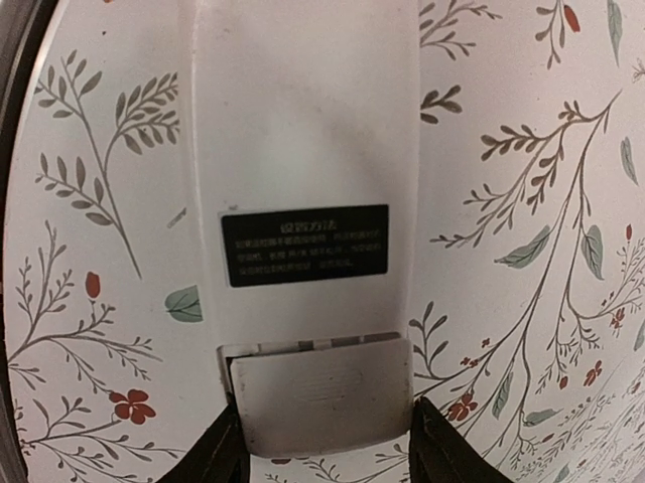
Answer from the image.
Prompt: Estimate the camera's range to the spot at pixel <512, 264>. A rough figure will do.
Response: Estimated at 4 in.

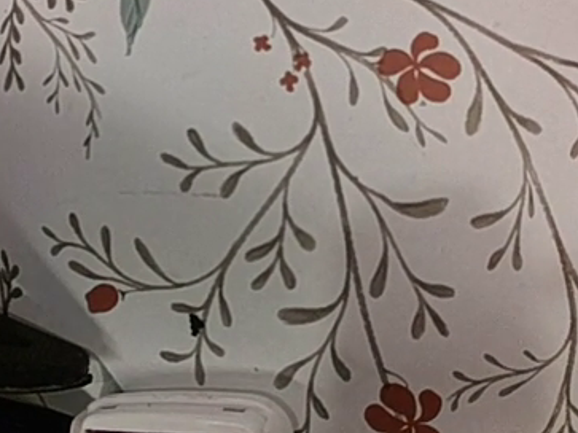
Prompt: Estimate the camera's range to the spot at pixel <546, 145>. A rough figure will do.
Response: Estimated at 4 in.

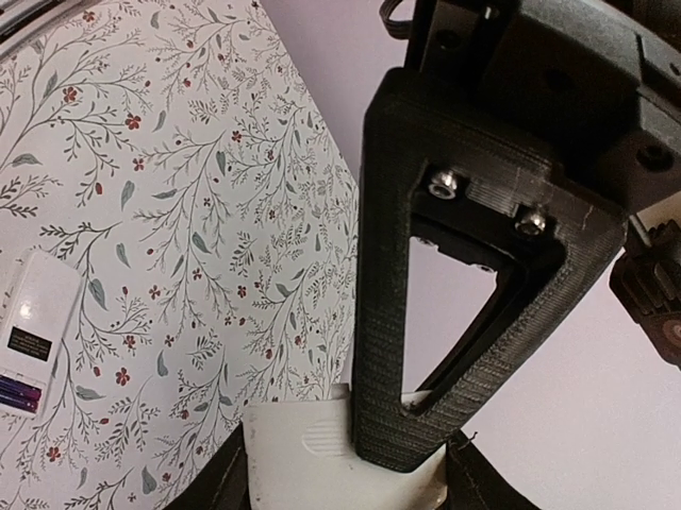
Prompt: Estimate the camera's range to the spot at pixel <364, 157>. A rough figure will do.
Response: Estimated at 3 in.

